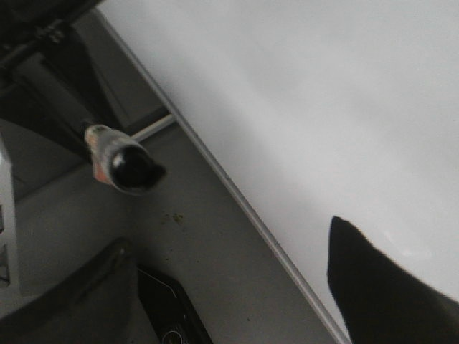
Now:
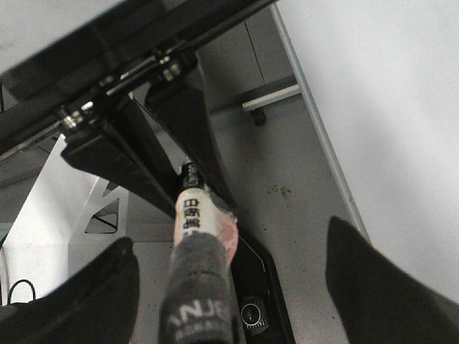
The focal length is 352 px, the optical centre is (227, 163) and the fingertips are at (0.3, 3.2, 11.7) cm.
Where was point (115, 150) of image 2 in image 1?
[28, 98]
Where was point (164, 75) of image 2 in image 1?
[52, 39]
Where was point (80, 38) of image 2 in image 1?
out of view
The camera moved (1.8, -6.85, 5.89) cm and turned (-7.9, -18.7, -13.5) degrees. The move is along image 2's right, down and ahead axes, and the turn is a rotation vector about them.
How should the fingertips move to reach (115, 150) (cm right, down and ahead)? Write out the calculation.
Same point in image 1: (28, 98)
Lens distortion: small
Corrected for the turn = (28, 98) rotated by (7.9, 18.7, 13.5) degrees = (178, 27)
Parallax in y = 27 - 150 = -123 px
Pixels from centre = 27 - 163 = -136 px
Depth = (focal length * move down - pixels from centre * move ahead) / parallax = (352 * (-6.85) - (-136) * 5.89) / (-123) = (-2411.2 - (-801.04)) / (-123) = -1610.16 / (-123) = 13.1 cm
Right of the camera = (x - centre x) * depth / focal length = (115 - 227) * 13.1 / 352 = -4.2 cm
Down from the camera = (y - centre y) * depth / focal length = (150 - 163) * 13.1 / 352 = -0.5 cm
From the fingertips = (right, down, depth) - fingertips = (-4.2, -0.5, 13.1) - (0.3, 3.2, 11.7) = (-4.5, -3.7, 1.4) cm
Would closing now pinch that exact spot? no
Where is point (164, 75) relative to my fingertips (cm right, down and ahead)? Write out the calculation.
Same point in image 1: (52, 39)
Lens distortion: small
Corrected for the turn = (52, 39) rotated by (7.9, 18.7, 13.5) degrees = (209, -29)
Parallax in y = -29 - 75 = -104 px
Pixels from centre = -29 - 163 = -192 px
Depth = (focal length * move down - pixels from centre * move ahead) / parallax = (352 * (-6.85) - (-192) * 5.89) / (-104) = (-2411.2 - (-1130.88)) / (-104) = -1280.32 / (-104) = 12.3 cm
Right of the camera = (x - centre x) * depth / focal length = (164 - 227) * 12.3 / 352 = -2.2 cm
Down from the camera = (y - centre y) * depth / focal length = (75 - 163) * 12.3 / 352 = -3.1 cm
From the fingertips = (right, down, depth) - fingertips = (-2.2, -3.1, 12.3) - (0.3, 3.2, 11.7) = (-2.5, -6.3, 0.6) cm
Would closing now pinch that exact spot? no
